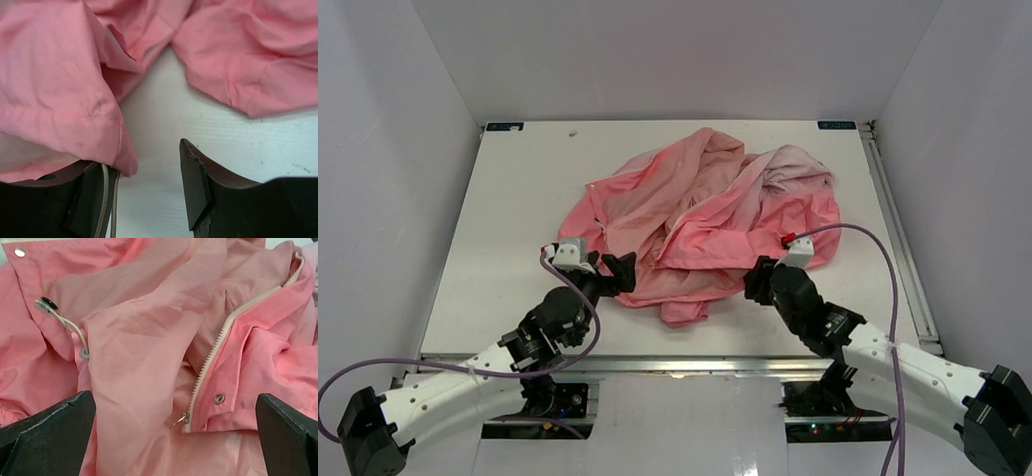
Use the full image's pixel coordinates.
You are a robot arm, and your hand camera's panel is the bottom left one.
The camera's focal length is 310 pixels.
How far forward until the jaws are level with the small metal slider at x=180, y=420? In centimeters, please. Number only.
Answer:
6.3
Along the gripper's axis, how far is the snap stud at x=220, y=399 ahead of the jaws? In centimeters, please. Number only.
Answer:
7.0
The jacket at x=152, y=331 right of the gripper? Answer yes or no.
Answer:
No
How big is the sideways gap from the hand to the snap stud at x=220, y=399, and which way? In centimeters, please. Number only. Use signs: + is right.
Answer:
+3.7
